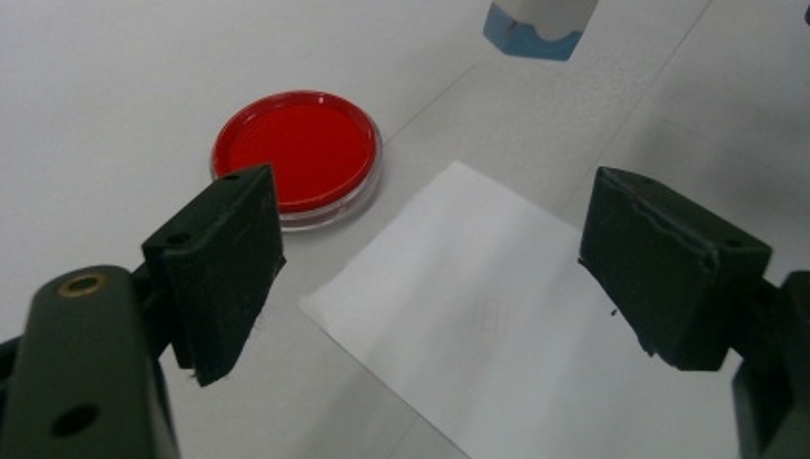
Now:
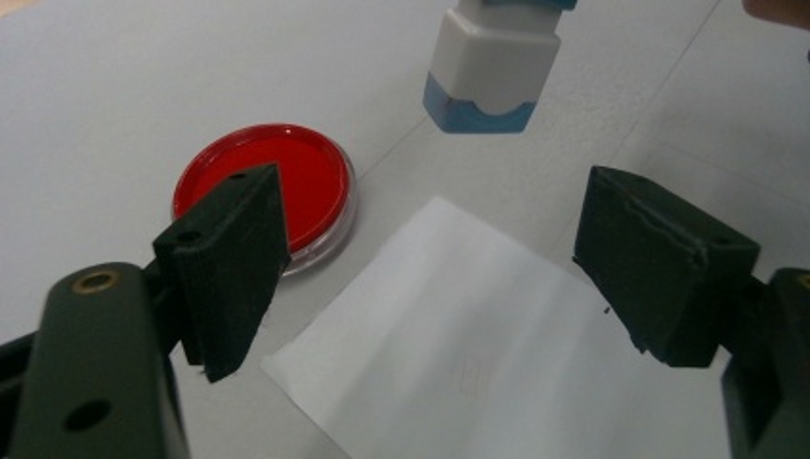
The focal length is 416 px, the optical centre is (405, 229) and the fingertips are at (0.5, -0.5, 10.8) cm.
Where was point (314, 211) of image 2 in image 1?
[343, 170]
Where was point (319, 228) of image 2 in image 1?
[351, 183]
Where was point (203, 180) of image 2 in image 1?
[239, 138]
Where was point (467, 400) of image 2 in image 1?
[488, 337]
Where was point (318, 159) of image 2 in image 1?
[347, 125]
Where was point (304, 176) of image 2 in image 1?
[335, 139]
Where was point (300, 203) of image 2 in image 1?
[330, 163]
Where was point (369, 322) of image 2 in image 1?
[398, 268]
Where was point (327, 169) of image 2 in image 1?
[355, 134]
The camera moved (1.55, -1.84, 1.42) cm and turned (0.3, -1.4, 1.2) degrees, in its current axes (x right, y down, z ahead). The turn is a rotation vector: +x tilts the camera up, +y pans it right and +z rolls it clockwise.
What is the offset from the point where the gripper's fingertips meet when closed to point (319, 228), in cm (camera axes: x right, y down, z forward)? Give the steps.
Same point in image 1: (351, 183)
Lens distortion: small
With the camera's turn undone = (351, 183) rotated by (-0.3, 1.4, -1.2) degrees = (360, 186)
Parallax in y = 186 - 228 = -42 px
Pixels from centre = 186 - 229 = -43 px
Depth = (focal length * move down - pixels from centre * move ahead) / parallax = (416 * (-1.84) - (-43) * 1.42) / (-42) = (-765.44 - (-61.06)) / (-42) = -704.38 / (-42) = 16.8 cm
Right of the camera = (x - centre x) * depth / focal length = (319 - 405) * 16.8 / 416 = -3.5 cm
Down from the camera = (y - centre y) * depth / focal length = (228 - 229) * 16.8 / 416 = 0.0 cm
Offset = (right, down, depth) - fingertips = (-3.5, 0.0, 16.8) - (0.5, -0.5, 10.8) = (-4.0, 0.5, 6.0) cm
Is that point where the fingertips would close? no
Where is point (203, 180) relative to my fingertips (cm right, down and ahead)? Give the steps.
Same point in image 1: (239, 138)
Lens distortion: small
With the camera's turn undone = (239, 138) rotated by (-0.3, 1.4, -1.2) degrees = (249, 144)
Parallax in x = 249 - 203 = 46 px
Pixels from centre = 249 - 405 = -156 px
Depth = (focal length * move right - pixels from centre * move ahead) / parallax = (416 * 1.55 - (-156) * 1.42) / 46 = (644.8 - (-221.52)) / 46 = 866.32 / 46 = 18.8 cm
Right of the camera = (x - centre x) * depth / focal length = (203 - 405) * 18.8 / 416 = -9.1 cm
Down from the camera = (y - centre y) * depth / focal length = (180 - 229) * 18.8 / 416 = -2.2 cm
Offset = (right, down, depth) - fingertips = (-9.1, -2.2, 18.8) - (0.5, -0.5, 10.8) = (-9.6, -1.7, 8.0) cm
Is that point where the fingertips would close? no
